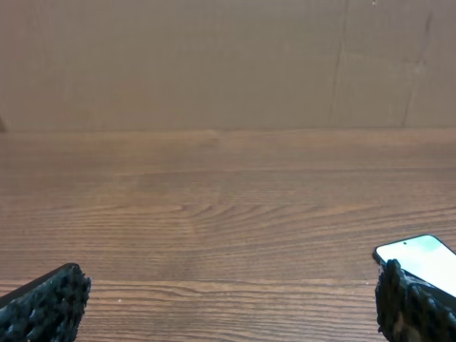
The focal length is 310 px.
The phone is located 288 mm from the end effector's fingertips.
